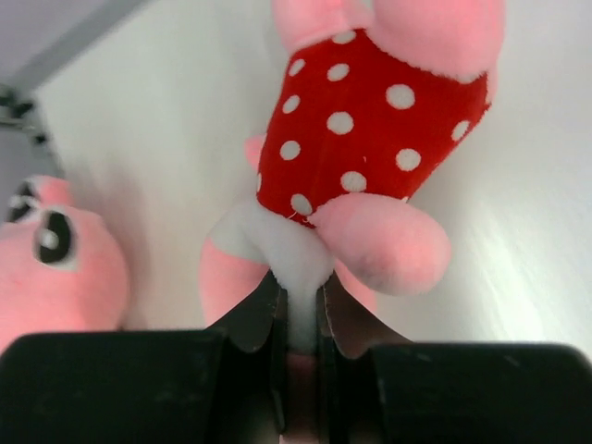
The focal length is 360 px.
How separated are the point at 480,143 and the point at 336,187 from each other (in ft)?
0.293

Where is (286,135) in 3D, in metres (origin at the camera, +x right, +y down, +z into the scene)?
(-0.005, -0.032, 0.133)

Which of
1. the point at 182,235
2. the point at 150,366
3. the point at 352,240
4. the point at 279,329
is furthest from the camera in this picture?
the point at 182,235

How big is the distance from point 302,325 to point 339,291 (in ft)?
0.047

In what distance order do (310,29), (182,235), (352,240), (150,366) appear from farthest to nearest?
1. (182,235)
2. (310,29)
3. (352,240)
4. (150,366)

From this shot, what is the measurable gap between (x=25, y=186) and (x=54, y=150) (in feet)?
0.175

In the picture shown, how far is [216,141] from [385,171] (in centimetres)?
13.2

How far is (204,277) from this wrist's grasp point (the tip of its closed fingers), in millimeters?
47

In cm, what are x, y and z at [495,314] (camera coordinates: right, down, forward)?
(9.6, 4.5, 17.7)

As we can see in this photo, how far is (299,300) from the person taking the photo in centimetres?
10.8

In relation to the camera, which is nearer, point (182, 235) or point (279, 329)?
point (279, 329)

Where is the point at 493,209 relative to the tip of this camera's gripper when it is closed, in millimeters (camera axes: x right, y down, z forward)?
(90, -25, 21)

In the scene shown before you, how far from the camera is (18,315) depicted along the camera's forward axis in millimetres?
188

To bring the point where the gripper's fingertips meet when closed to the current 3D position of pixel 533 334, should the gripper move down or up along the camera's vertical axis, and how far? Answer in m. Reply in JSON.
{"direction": "down", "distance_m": 0.035}

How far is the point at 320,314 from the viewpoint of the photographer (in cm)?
9.1

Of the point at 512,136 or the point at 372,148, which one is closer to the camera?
the point at 372,148

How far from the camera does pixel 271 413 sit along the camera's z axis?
0.230ft

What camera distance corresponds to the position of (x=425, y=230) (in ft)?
0.337

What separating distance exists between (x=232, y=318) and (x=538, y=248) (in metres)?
0.150

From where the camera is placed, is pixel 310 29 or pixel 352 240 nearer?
pixel 352 240

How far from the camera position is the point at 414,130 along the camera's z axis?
116 millimetres

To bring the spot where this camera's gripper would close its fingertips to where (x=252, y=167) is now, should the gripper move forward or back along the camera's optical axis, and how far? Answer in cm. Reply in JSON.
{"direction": "forward", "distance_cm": 6.0}

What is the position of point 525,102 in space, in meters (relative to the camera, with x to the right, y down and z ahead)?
(0.100, -0.054, 0.159)

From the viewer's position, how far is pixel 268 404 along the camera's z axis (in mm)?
66

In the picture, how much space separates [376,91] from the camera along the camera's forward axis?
118mm

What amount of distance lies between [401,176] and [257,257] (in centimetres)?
6.3

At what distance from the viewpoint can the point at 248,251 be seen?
0.480 feet
